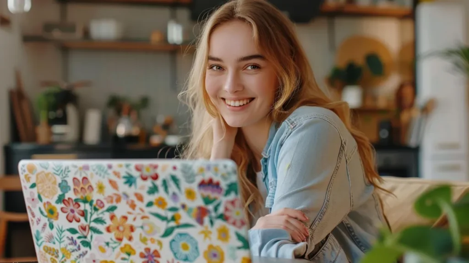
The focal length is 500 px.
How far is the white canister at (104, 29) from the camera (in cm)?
393.9
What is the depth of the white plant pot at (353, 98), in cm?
434.4
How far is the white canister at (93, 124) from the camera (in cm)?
399.8
